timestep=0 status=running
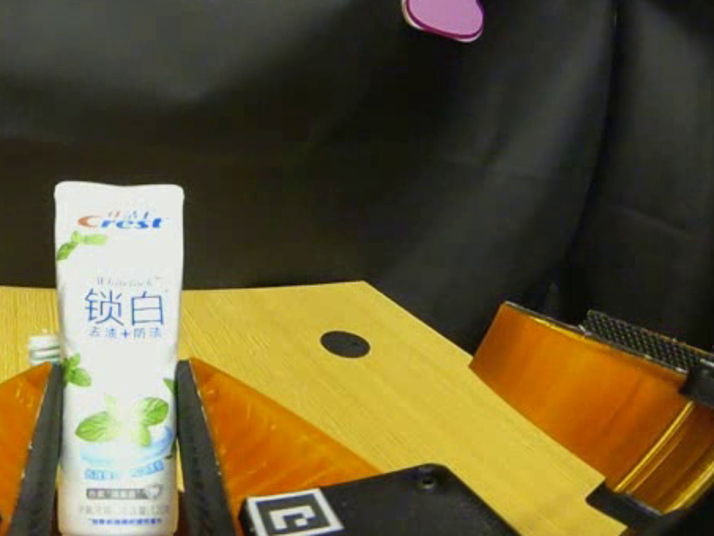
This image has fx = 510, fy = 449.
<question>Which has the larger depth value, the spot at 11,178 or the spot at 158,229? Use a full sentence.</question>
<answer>Of the spot at 11,178 and the spot at 158,229, the one with the larger depth is the spot at 11,178.</answer>
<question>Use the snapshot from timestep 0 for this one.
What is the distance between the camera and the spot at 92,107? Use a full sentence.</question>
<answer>Relative to the camera, the spot at 92,107 sits at a depth of 0.36 metres.</answer>
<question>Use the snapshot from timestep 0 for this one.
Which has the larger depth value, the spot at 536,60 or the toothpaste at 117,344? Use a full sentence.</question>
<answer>Comparing the toothpaste at 117,344 and the spot at 536,60, the more distant object is the spot at 536,60.</answer>
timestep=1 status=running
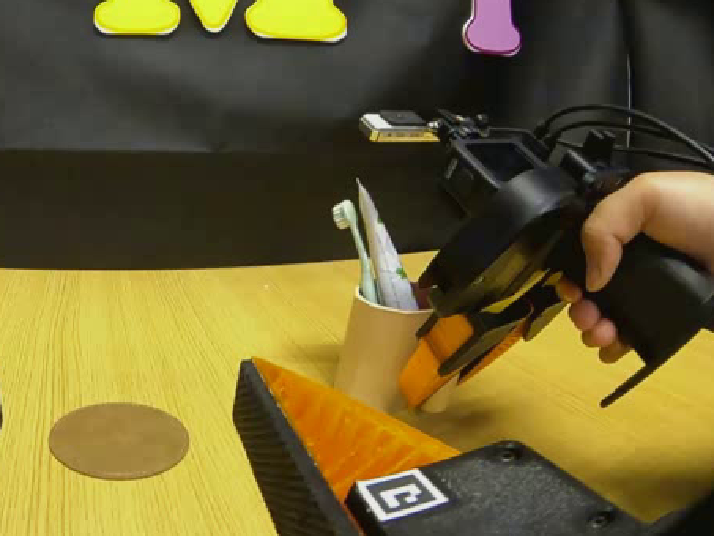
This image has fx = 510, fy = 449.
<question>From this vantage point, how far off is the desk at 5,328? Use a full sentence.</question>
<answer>In this image, the depth of the desk at 5,328 is roughly 0.38 metres.</answer>
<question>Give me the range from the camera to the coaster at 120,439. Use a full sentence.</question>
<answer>In camera coordinates, the coaster at 120,439 has a depth of 0.28 metres.</answer>
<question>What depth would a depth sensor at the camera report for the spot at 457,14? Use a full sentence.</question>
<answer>The depth of the spot at 457,14 is 0.71 metres.</answer>
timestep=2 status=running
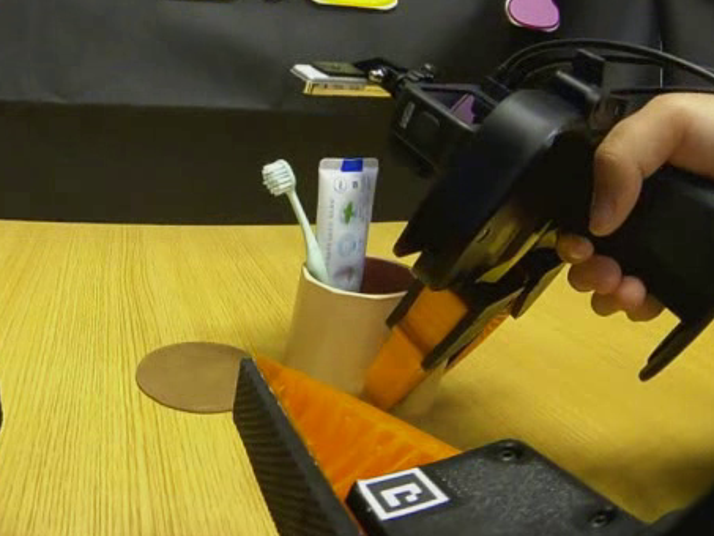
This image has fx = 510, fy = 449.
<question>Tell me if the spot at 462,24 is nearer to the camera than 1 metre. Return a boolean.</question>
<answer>true</answer>
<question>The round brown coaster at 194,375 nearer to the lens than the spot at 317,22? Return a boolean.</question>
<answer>true</answer>
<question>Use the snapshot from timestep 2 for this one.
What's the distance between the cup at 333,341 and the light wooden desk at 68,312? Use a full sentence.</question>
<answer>distance from the cup at 333,341 to the light wooden desk at 68,312 is roughly 0.21 metres</answer>
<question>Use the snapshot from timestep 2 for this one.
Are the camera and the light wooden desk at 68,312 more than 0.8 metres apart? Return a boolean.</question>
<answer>false</answer>
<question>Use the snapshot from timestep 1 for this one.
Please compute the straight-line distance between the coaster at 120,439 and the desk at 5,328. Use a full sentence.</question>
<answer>A string stretched from the coaster at 120,439 to the desk at 5,328 would measure 0.20 metres.</answer>
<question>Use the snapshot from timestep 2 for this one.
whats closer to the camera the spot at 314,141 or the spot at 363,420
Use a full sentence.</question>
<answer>Of the spot at 314,141 and the spot at 363,420, the one in front from the camera's view is the spot at 363,420.</answer>
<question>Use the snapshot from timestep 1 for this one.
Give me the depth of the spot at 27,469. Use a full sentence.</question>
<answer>Relative to the camera, the spot at 27,469 sits at a depth of 0.23 metres.</answer>
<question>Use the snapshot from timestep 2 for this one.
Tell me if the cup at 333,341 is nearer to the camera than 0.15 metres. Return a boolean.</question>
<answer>false</answer>
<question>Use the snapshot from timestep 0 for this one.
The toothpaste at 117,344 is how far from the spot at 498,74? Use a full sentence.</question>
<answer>As the crow flies, the spot at 498,74 to the toothpaste at 117,344 is 0.61 metres.</answer>
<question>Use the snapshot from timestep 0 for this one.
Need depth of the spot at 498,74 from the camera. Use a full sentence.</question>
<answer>As far as I can tell, the spot at 498,74 is 0.59 metres from the camera.</answer>
